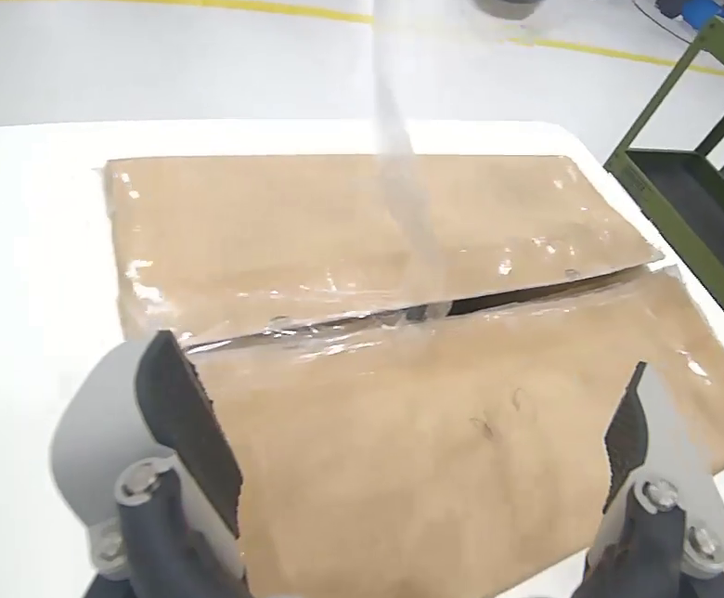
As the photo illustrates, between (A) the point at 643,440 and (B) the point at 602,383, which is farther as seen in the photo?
(B) the point at 602,383

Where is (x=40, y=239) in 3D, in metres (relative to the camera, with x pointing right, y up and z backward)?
(-0.269, 0.050, -0.396)

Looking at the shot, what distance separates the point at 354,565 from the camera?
14.7 centimetres

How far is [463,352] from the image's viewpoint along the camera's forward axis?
210mm

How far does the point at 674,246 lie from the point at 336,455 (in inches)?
42.95

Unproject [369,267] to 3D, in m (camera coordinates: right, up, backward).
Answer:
(0.004, 0.016, -0.230)

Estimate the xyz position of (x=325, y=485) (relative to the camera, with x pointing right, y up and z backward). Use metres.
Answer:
(-0.014, -0.070, -0.162)

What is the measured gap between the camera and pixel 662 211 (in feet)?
3.220

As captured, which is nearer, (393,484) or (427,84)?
(393,484)

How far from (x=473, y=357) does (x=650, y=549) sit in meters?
0.146

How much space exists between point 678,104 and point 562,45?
2.866 feet

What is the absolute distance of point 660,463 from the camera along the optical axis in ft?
0.269

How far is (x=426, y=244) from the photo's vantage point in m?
0.249

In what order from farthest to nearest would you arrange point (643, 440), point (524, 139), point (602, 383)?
1. point (524, 139)
2. point (602, 383)
3. point (643, 440)

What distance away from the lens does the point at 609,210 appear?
0.988 ft

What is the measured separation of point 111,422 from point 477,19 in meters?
0.137

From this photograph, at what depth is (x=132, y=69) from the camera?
1642 mm

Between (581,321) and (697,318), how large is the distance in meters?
0.083

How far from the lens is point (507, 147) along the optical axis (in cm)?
62.1

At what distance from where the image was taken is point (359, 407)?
0.600 feet

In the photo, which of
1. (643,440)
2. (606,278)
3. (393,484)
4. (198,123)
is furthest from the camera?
(198,123)

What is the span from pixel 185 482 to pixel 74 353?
314 mm

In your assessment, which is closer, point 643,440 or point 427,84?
point 643,440
